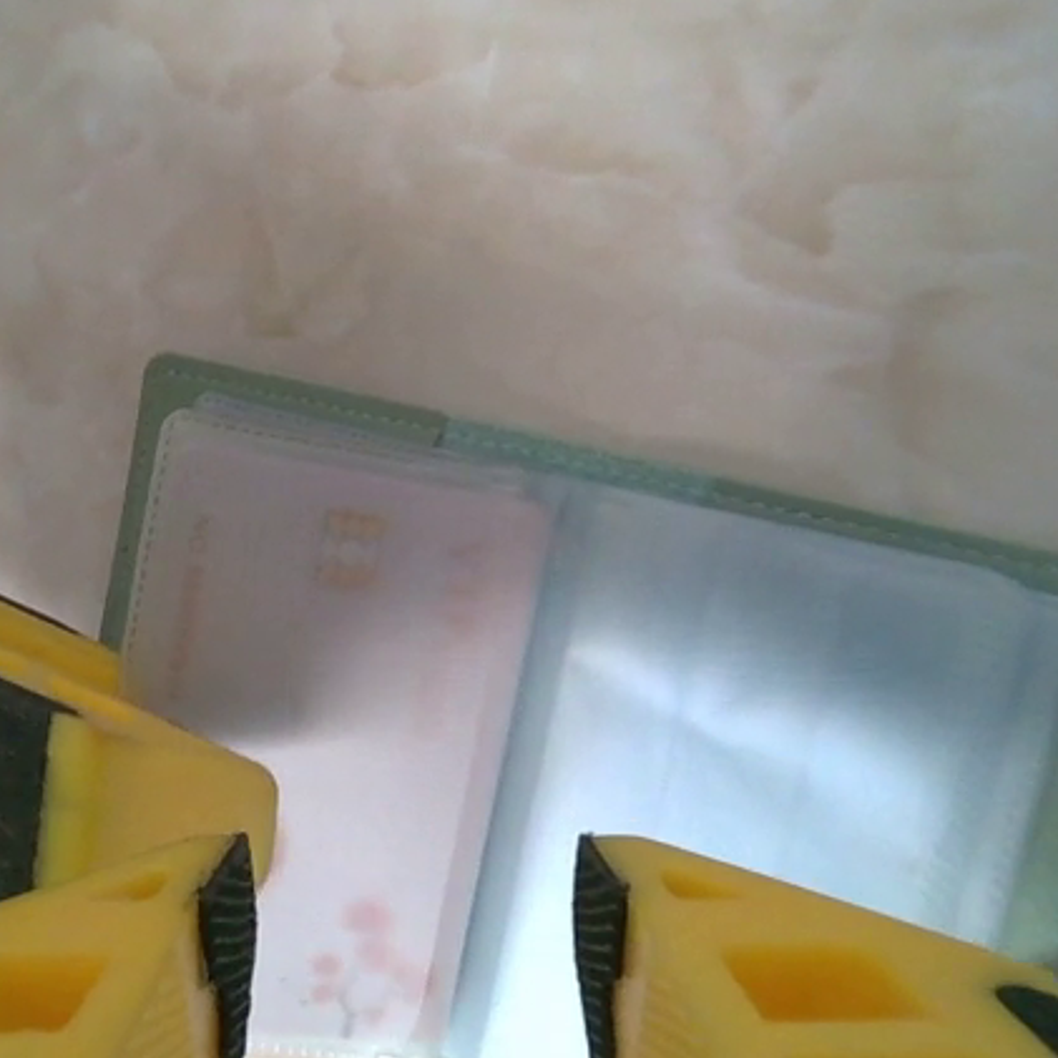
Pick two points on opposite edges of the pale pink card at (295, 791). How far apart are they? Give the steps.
Physical size: about 9.0 cm
Opposite edges: (259, 979), (361, 454)
Size in pixels = sqrt((361 - 259)^2 + (979 - 454)^2) = 535 px
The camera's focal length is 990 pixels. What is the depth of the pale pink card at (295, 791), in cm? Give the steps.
Depth = focal length * physical size / size in pixels = 990 * 9.0 / 535 = 16.7 cm
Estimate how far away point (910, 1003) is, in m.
0.063
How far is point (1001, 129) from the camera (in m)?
0.127
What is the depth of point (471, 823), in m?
0.150
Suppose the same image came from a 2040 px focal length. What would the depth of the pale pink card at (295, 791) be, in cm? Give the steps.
Depth = focal length * physical size / size in pixels = 2040 * 9.0 / 535 = 34.3 cm
